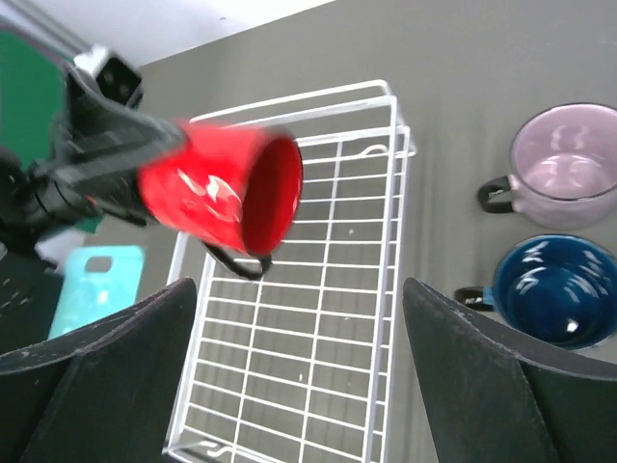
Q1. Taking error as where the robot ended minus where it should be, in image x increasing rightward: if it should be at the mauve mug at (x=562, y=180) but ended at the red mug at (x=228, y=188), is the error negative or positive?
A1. Negative.

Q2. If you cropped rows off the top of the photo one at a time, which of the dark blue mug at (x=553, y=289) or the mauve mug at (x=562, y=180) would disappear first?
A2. The mauve mug.

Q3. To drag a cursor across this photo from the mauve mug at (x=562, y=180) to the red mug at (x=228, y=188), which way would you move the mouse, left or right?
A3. Left.

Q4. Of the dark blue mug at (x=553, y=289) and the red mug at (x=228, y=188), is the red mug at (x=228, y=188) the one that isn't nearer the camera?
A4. No.

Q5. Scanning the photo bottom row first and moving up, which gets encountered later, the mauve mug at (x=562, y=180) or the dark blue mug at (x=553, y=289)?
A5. The mauve mug.

